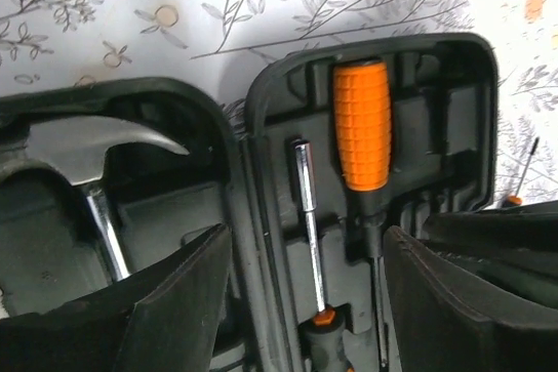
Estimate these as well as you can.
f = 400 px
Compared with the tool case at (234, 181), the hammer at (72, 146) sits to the left in the photo.
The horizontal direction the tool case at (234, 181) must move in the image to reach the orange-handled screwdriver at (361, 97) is right.
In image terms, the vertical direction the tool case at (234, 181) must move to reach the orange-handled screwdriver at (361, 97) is up.
